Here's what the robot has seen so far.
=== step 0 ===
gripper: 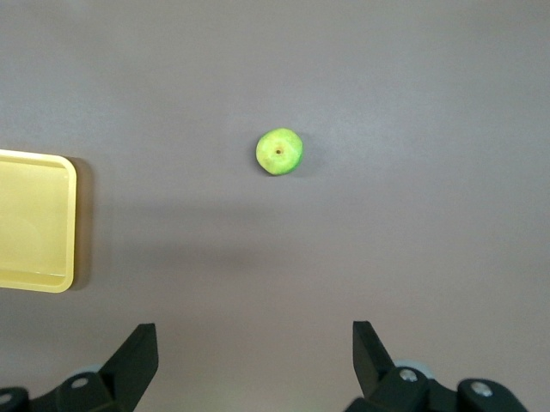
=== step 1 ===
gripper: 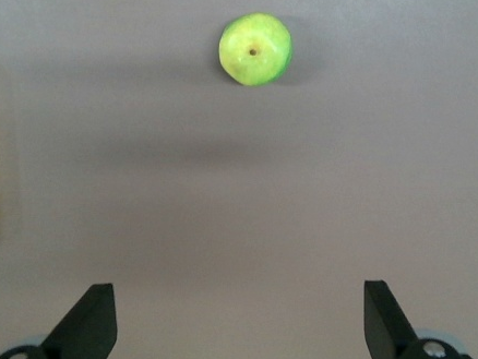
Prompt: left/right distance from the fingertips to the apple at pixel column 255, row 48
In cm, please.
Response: Right: 0.1 cm

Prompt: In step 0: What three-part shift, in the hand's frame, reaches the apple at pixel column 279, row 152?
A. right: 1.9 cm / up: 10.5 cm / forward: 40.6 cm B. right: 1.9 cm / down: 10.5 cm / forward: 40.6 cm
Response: A. right: 1.9 cm / up: 10.5 cm / forward: 40.6 cm

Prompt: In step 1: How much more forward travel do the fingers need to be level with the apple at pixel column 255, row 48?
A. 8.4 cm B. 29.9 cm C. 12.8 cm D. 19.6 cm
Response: B. 29.9 cm

